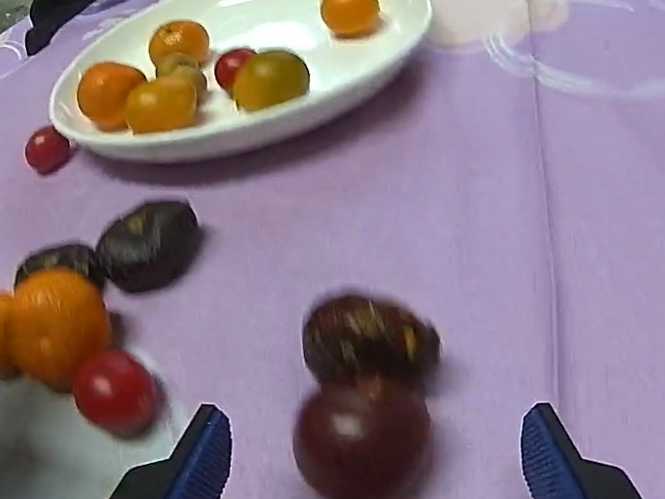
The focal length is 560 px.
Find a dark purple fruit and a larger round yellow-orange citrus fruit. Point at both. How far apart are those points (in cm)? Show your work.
Dark purple fruit: at (362, 440), depth ≈ 13.6 cm
Larger round yellow-orange citrus fruit: at (57, 310), depth ≈ 17.7 cm
Difference in the image plane ≈ 11.6 cm
Depth difference = 17.7 - 13.6 = 4.1 cm
Straight-line distance = √(difference in the image plane² + depth difference²) = √(11.6² + 4.1²) = 12.3 cm
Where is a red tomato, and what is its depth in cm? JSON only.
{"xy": [116, 392], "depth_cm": 16.7}
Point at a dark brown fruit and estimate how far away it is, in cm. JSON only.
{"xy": [147, 249], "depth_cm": 21.4}
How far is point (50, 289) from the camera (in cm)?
18.1
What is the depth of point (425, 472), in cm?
16.1
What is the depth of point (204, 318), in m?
0.211
